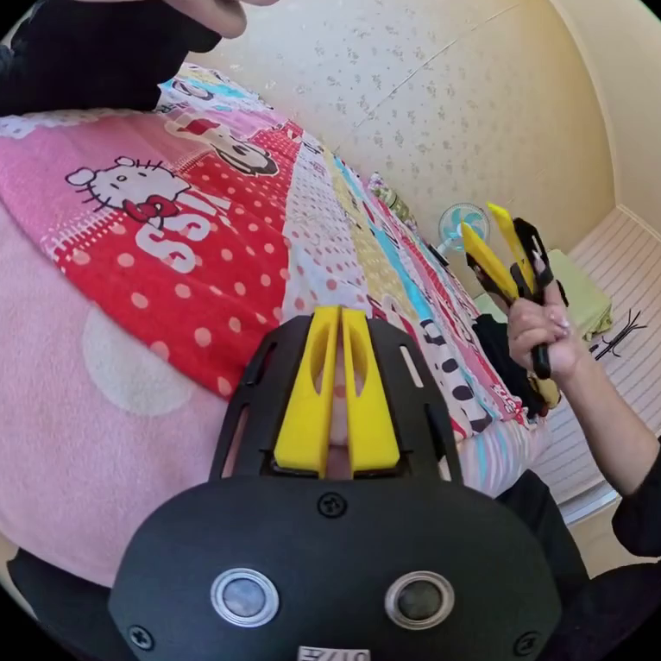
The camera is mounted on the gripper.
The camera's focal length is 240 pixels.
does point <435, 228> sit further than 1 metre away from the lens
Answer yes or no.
Yes
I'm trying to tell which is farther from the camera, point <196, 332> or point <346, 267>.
point <346, 267>
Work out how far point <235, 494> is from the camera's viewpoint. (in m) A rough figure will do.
0.05
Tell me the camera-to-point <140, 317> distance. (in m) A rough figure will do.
0.09
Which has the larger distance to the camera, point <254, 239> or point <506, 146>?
point <506, 146>
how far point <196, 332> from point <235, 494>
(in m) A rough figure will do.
0.08
